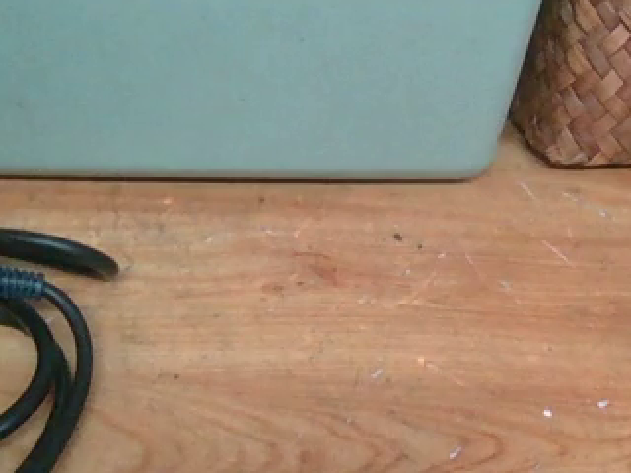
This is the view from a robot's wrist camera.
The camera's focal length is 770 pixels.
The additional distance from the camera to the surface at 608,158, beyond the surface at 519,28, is 5.5cm.
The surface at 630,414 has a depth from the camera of 22.9cm.
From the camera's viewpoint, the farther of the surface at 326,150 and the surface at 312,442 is the surface at 326,150.
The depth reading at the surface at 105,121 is 30.2cm.
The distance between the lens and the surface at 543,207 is 31.8cm.
